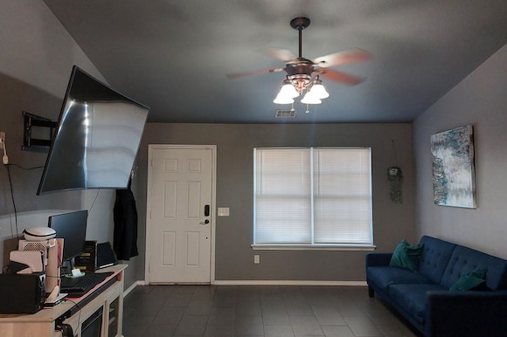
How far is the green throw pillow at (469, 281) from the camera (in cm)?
302.3
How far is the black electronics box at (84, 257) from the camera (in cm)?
289.1
